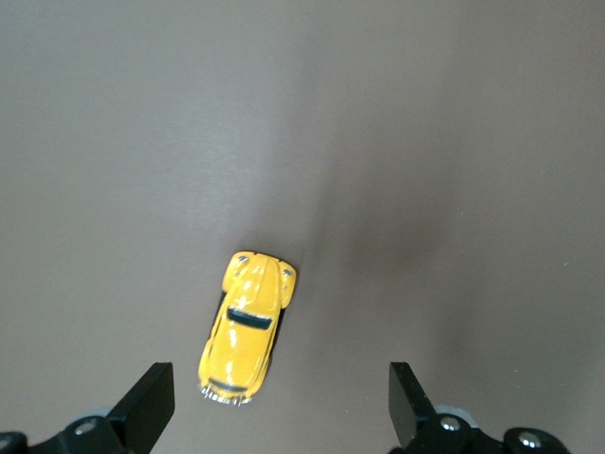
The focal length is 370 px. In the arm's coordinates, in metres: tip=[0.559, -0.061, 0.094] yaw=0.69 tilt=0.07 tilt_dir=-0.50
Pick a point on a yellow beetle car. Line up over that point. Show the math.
Yellow beetle car: pixel (259, 281)
Spot straight below the gripper: (286, 307)
Offset right in the image ≈ -0.016 m
Offset up in the image ≈ 0.020 m
Image right, in the arm's axes = (cos(yaw), sin(yaw)) = (cos(0.69), sin(0.69)) = (0.771, 0.637)
Image up, in the arm's axes = (-sin(yaw), cos(yaw)) = (-0.637, 0.771)
Move = offset right · image right + offset up · image up = -0.016 · (0.771, 0.637) + 0.020 · (-0.637, 0.771) = (-0.025, 0.005) m
Target = tip + move = (0.559, -0.061) + (-0.025, 0.005) = (0.534, -0.056) m
Distance to move = √((-0.025)² + 0.005²) = 0.025 m
Already lined up (within 0.02 m)? 0.025 ≥ 0.02, so no
